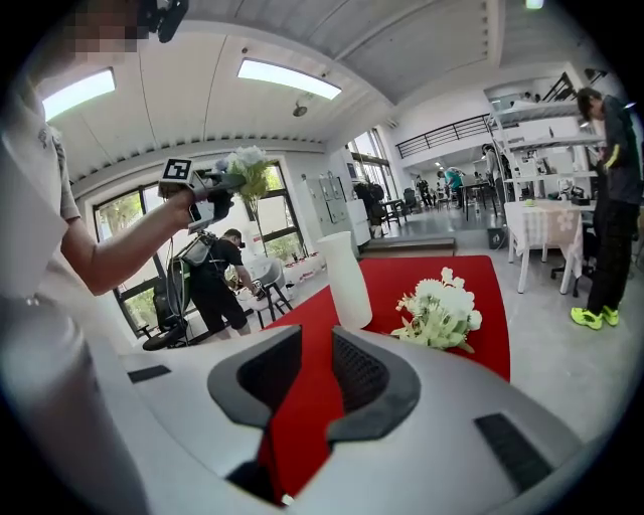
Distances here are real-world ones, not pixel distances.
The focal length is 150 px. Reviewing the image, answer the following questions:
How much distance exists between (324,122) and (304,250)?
2.737 m

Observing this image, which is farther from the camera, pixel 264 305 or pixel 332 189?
pixel 332 189

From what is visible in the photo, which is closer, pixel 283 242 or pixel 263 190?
pixel 263 190

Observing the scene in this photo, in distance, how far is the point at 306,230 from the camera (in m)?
3.152

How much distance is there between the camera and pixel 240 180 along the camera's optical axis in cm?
32.7

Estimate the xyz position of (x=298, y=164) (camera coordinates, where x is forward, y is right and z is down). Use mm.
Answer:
(3008, -457, -1926)

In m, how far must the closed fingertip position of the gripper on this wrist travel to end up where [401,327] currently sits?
0.306

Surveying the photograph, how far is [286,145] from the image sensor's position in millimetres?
2710

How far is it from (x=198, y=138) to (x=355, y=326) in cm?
304.2

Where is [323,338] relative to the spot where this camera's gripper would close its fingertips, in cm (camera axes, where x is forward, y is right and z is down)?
(25.4, 1.7, 16.6)

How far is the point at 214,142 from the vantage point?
1.871 meters

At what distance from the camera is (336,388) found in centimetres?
21.9

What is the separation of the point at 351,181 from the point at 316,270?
7.786ft

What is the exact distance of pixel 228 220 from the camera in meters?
2.458

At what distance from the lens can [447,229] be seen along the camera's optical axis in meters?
2.542

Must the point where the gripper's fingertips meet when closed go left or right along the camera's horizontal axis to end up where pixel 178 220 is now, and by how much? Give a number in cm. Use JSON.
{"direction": "left", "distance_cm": 28.0}

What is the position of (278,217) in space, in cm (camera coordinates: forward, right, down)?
(313.9, -88.0, -75.9)

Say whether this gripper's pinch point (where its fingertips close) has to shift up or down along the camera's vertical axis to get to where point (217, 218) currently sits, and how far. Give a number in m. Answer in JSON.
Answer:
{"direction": "up", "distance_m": 0.140}

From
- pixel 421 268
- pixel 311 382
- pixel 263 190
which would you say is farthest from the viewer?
pixel 421 268

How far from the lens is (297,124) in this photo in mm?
2286

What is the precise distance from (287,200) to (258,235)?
4.505ft

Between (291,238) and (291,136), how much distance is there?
217.9 centimetres

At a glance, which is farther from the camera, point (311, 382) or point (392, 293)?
point (392, 293)

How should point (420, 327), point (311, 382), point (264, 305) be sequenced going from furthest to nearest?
1. point (264, 305)
2. point (311, 382)
3. point (420, 327)

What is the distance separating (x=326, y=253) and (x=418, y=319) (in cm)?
23.5

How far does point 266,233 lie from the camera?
2974 millimetres

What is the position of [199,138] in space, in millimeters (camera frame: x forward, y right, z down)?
(1640, -1850, -1781)
